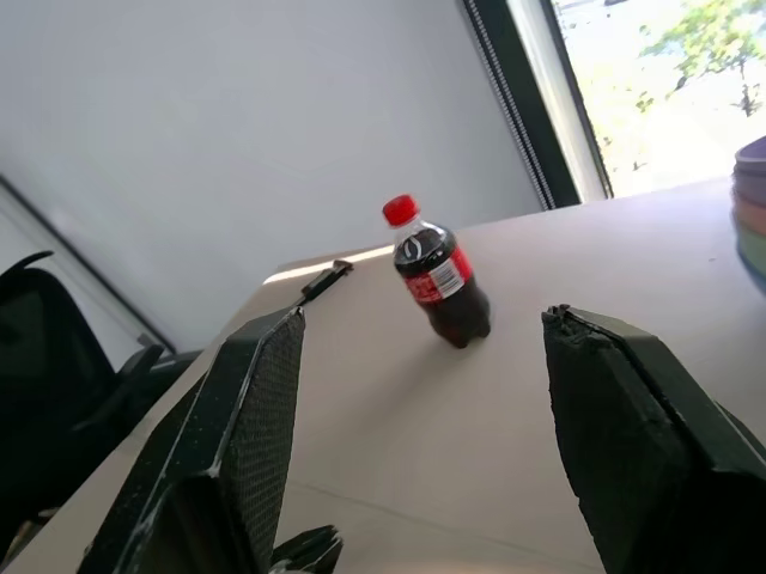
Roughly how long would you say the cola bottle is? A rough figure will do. approx. 15 cm
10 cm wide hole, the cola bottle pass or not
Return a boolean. true
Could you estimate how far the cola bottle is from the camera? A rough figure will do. approx. 39 cm
